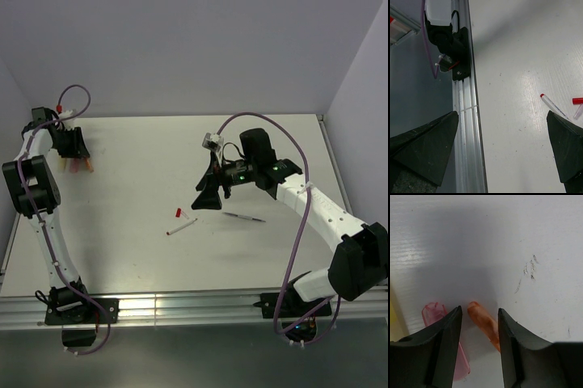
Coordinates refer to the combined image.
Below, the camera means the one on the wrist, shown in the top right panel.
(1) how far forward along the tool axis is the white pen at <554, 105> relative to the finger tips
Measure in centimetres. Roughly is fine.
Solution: 13 centimetres from the fingertips.
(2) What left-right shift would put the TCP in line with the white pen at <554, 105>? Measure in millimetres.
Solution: 109 millimetres right.
